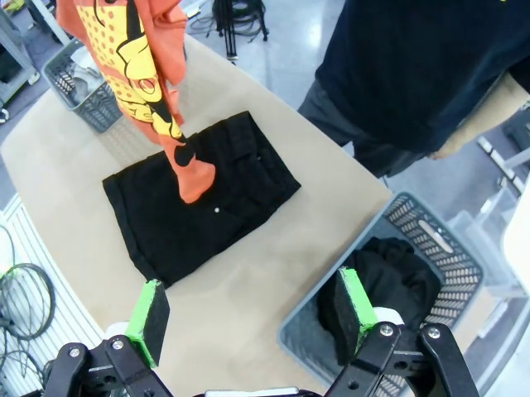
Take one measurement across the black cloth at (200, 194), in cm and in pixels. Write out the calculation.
Physical span ≈ 32.8 cm
Edges: (124, 240), (274, 151)
Apparent span = sqrt((274 - 124)^2 + (240 - 151)^2) = 174 px
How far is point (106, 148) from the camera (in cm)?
59.5
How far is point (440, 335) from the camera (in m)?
0.083
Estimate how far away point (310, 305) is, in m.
0.505
